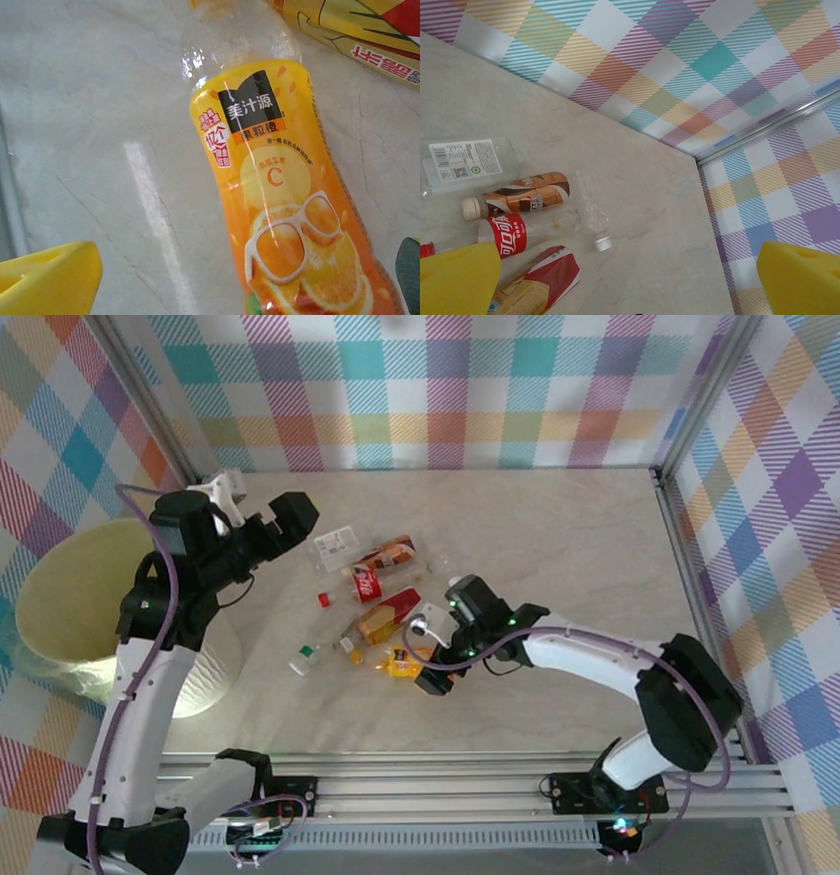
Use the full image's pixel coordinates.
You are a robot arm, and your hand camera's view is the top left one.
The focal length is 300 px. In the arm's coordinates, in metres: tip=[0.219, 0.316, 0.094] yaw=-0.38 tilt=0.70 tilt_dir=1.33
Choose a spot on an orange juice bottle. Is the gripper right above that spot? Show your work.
Orange juice bottle: at (271, 210)
Where the gripper would land: (255, 248)
Gap right in the image ≈ 0.006 m
Gap up in the image ≈ 0.014 m
Image right, in the arm's axes = (cos(yaw), sin(yaw)) = (cos(-0.38), sin(-0.38)) = (0.929, -0.371)
Image up, in the arm's axes = (-sin(yaw), cos(yaw)) = (0.371, 0.929)
Move = gap right × image right + gap up × image up = 0.006 × (0.929, -0.371) + 0.014 × (0.371, 0.929) = (0.011, 0.011) m
Goal = tip + move = (0.219, 0.316) + (0.011, 0.011) = (0.230, 0.327) m
Length of the move = √(0.011² + 0.011²) = 0.016 m
Lined up (within 0.02 m)? 0.016 < 0.02, so yes
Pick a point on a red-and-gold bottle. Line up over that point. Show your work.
Red-and-gold bottle: at (387, 17)
Where the gripper would land: (255, 248)
Gap right in the image ≈ 0.058 m
Gap up in the image ≈ 0.094 m
Image right, in the arm's axes = (cos(yaw), sin(yaw)) = (cos(-0.38), sin(-0.38)) = (0.929, -0.371)
Image up, in the arm's axes = (-sin(yaw), cos(yaw)) = (0.371, 0.929)
Move = gap right × image right + gap up × image up = 0.058 × (0.929, -0.371) + 0.094 × (0.371, 0.929) = (0.089, 0.066) m
Goal = tip + move = (0.219, 0.316) + (0.089, 0.066) = (0.308, 0.382) m
Length of the move = √(0.089² + 0.066²) = 0.111 m
Lined up already (within 0.02 m)? 0.111 ≥ 0.02, so no
